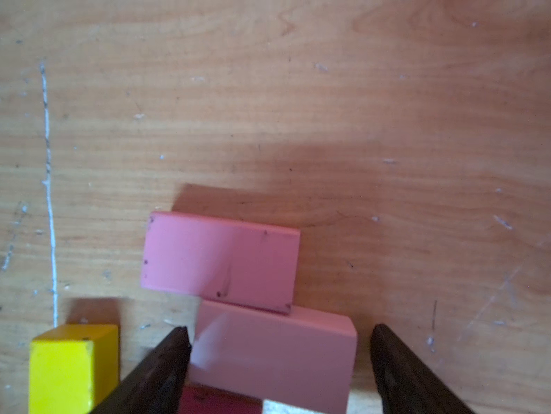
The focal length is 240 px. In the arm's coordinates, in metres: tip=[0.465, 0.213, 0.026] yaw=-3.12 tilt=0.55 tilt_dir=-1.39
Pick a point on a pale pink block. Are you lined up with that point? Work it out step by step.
Pale pink block: pixel (262, 354)
Spot straight below the gripper: (283, 340)
Error right in the picture ≈ -0.007 m
Error up in the picture ≈ -0.001 m
Picture right, in the arm's axes = (cos(yaw), sin(yaw)) = (cos(-3.12), sin(-3.12)) = (-1.000, -0.022)
Picture up, in the arm's axes = (-sin(yaw), cos(yaw)) = (0.022, -1.000)
Move = error right × picture right + error up × picture up = -0.007 × (-1.000, -0.022) + (-0.001) × (0.022, -1.000) = (0.007, 0.001) m
New position = tip + move = (0.465, 0.213) + (0.007, 0.001) = (0.472, 0.214) m
Distance to move = √(0.007² + 0.001²) = 0.007 m
Lined up (within 0.02 m)? 0.007 < 0.02, so yes
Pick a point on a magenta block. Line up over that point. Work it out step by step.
Magenta block: pixel (203, 404)
Spot straight below the gripper: (283, 340)
Error right in the picture ≈ -0.032 m
Error up in the picture ≈ -0.024 m
Picture right, in the arm's axes = (cos(yaw), sin(yaw)) = (cos(-3.12), sin(-3.12)) = (-1.000, -0.022)
Picture up, in the arm's axes = (-sin(yaw), cos(yaw)) = (0.022, -1.000)
Move = error right × picture right + error up × picture up = -0.032 × (-1.000, -0.022) + (-0.024) × (0.022, -1.000) = (0.031, 0.025) m
New position = tip + move = (0.465, 0.213) + (0.031, 0.025) = (0.496, 0.238) m
Distance to move = √(0.031² + 0.025²) = 0.040 m
Already lined up (within 0.02 m)? 0.040 ≥ 0.02, so no
